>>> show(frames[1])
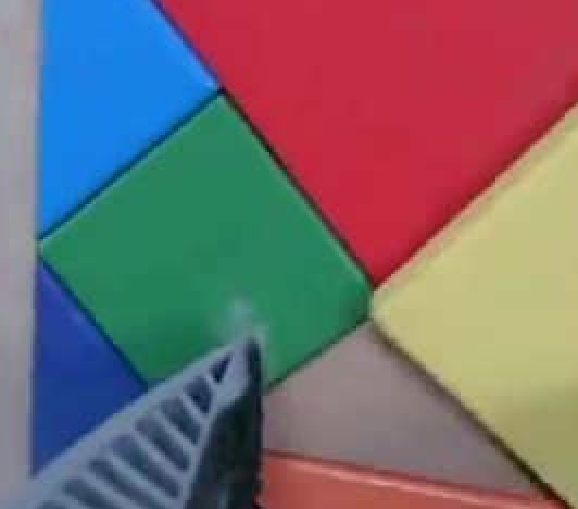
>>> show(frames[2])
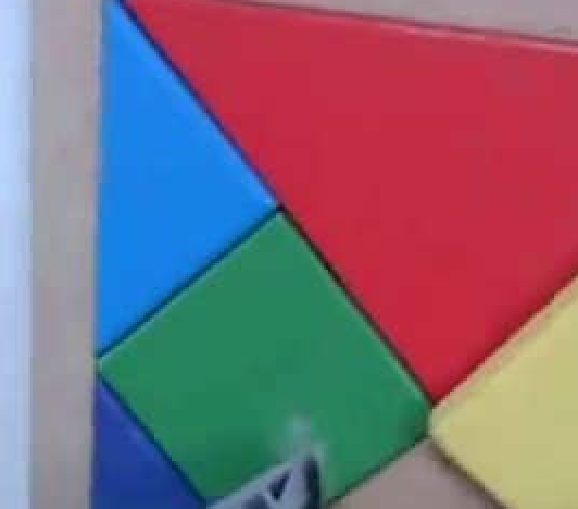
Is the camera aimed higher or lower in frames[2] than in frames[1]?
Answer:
higher
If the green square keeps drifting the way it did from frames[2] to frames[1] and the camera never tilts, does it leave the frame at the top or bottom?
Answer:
top
